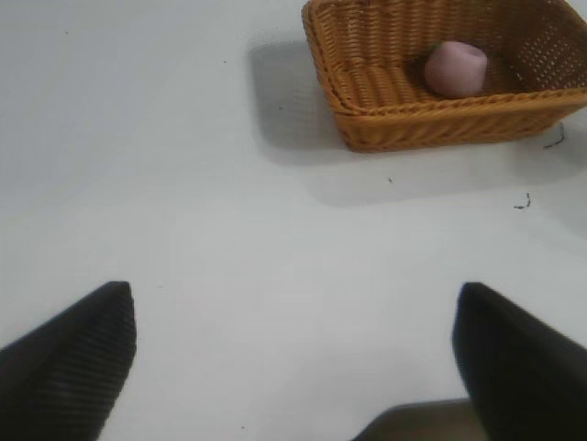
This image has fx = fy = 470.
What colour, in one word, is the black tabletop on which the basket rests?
White

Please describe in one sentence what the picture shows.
A brown woven basket holding a rounded pinkish object rests on a white tabletop, with dark gripper fingers visible at the lower edges of the view.

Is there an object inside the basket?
Yes, there is.

What's the depth to the point @ (456, 69)?
454mm.

